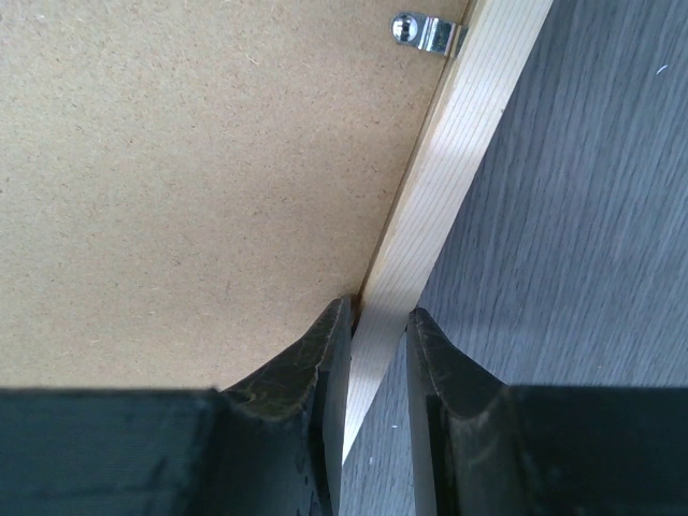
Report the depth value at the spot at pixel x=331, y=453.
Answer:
Approximately 9 centimetres.
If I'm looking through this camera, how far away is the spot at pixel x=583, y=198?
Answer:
About 14 centimetres from the camera.
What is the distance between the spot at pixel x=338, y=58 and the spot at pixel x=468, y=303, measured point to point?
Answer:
Around 9 centimetres.
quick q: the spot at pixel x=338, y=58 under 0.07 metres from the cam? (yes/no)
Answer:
No
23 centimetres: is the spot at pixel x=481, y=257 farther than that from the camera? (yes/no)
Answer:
No
